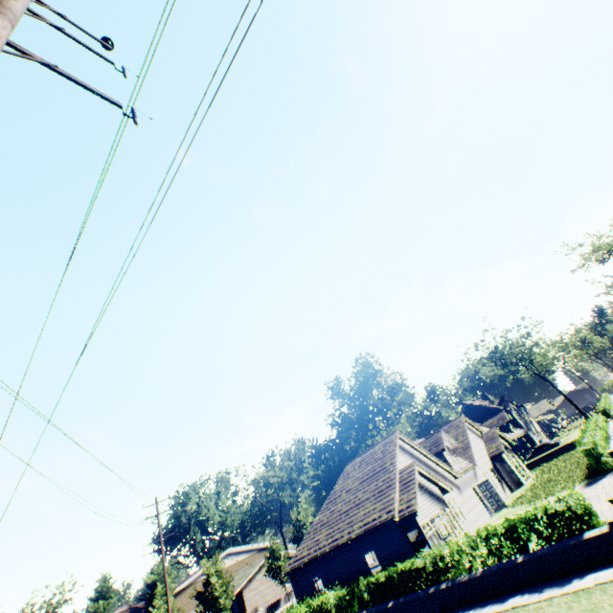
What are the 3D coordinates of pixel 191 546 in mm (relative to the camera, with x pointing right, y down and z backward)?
(-27607, 57390, -73312)

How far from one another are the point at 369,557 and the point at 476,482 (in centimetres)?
2044

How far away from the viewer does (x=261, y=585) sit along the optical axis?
4309cm

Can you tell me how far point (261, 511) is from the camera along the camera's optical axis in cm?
6656

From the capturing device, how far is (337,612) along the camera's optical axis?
16094 mm

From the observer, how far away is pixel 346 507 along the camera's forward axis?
70.2 ft

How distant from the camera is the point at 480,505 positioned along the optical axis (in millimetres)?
24312

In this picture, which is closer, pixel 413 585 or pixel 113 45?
pixel 113 45

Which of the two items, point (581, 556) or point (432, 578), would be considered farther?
point (432, 578)

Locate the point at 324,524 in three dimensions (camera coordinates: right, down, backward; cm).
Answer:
(127, 1567, -2205)

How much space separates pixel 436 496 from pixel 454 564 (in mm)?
6313

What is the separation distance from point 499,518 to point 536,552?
575 inches

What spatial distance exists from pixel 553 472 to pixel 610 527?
923 inches

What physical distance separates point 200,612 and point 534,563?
3665cm

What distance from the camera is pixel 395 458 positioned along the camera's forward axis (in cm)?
2089

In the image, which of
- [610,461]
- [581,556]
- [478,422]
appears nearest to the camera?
[581,556]

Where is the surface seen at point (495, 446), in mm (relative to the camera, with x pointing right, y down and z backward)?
(19576, 14521, -31719)

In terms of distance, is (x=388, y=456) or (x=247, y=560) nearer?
(x=388, y=456)

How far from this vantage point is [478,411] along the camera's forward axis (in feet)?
170

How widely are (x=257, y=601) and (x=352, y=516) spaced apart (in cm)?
3531

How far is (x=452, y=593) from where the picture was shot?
12297 mm

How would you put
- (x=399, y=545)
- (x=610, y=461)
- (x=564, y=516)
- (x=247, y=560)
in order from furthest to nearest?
(x=247, y=560), (x=610, y=461), (x=399, y=545), (x=564, y=516)

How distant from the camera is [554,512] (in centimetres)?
1108
